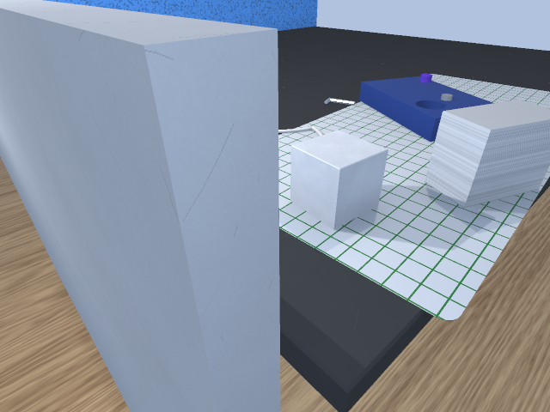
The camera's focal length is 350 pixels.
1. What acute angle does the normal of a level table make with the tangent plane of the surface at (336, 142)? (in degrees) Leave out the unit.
90
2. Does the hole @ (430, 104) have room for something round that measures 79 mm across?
no
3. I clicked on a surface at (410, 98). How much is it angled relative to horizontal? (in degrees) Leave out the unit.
0
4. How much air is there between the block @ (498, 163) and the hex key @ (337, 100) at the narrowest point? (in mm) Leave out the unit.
265
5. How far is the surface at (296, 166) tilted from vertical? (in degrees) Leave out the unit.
0
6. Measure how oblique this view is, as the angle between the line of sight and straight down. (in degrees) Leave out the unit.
57
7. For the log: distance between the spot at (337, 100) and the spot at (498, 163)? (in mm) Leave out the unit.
348
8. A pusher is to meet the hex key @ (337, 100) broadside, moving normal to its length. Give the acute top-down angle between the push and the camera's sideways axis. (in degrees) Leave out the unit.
60
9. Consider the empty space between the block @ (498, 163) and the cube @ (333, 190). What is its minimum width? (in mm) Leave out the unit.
75
